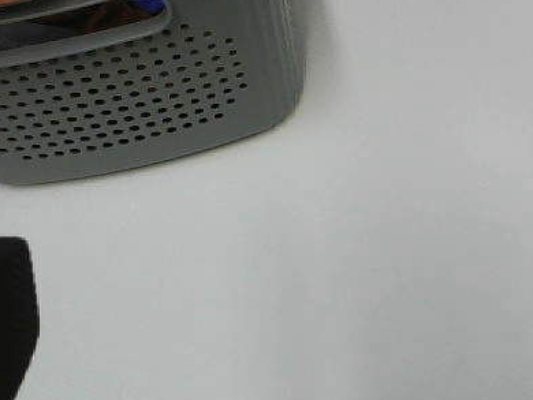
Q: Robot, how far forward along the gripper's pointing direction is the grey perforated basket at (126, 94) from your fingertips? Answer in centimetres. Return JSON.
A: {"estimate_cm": 26.4}
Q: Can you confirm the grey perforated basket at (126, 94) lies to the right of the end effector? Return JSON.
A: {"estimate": false}
